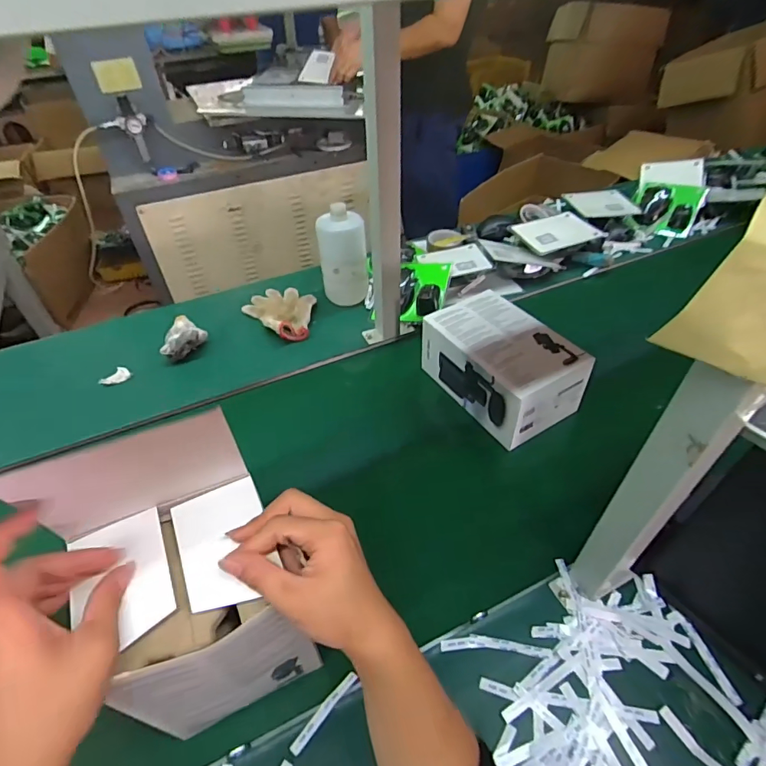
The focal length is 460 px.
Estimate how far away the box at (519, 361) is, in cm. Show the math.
Opposite edges: (444, 308), (562, 420)
Actual size ≈ 26.7 cm
Apparent size = sqrt((562 - 444)^2 + (420 - 308)^2) = 163 px
Distance = focal length * actual size / apparent size = 460 * 26.7 / 163 = 75.3 cm
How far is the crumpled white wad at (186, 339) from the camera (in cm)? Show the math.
Opposite edges: (194, 323), (168, 360)
Actual size ≈ 8.6 cm
Apparent size = sqrt((194 - 168)^2 + (360 - 323)^2) = 45 px
Distance = focal length * actual size / apparent size = 460 * 8.6 / 45 = 87.9 cm
